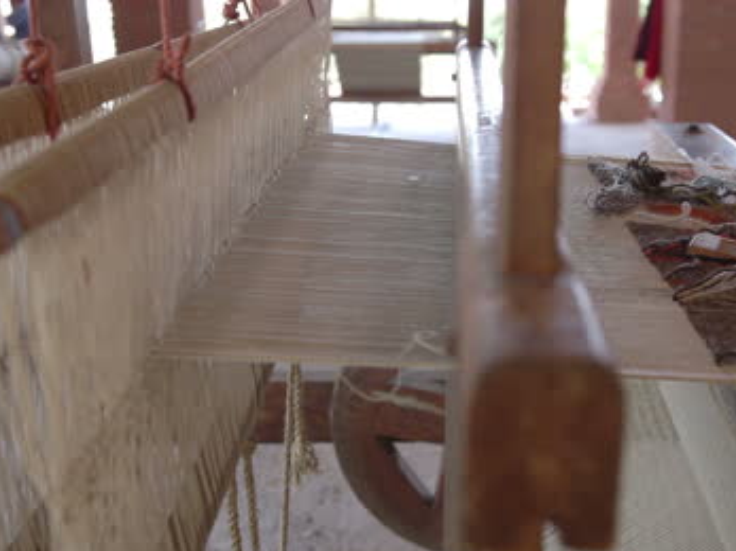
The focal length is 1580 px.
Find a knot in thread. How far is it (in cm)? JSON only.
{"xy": [43, 79], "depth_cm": 134.7}
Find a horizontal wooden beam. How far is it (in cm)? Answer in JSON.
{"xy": [321, 416], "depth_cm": 224.0}
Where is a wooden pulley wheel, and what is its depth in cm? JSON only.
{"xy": [378, 452], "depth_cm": 216.8}
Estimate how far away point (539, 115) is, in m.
1.00
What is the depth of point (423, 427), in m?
2.18
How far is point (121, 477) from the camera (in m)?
1.26
